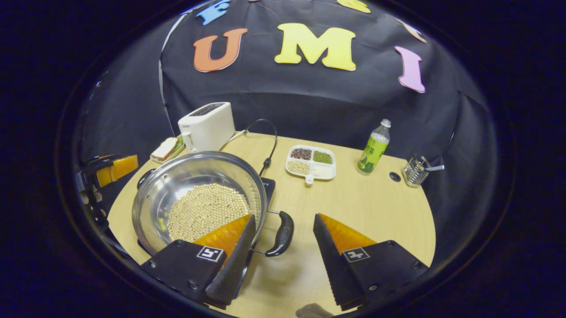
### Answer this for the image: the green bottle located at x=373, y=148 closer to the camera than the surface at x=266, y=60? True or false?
true

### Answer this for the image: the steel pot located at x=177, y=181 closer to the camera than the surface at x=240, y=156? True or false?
true

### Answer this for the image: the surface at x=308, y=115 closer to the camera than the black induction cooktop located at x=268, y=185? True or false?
false

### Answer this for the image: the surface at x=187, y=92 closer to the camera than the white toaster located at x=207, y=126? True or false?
false

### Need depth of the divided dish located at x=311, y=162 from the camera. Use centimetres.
44.8 cm from the camera.

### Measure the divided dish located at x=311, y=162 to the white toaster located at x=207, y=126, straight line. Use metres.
My estimate is 0.356 m.

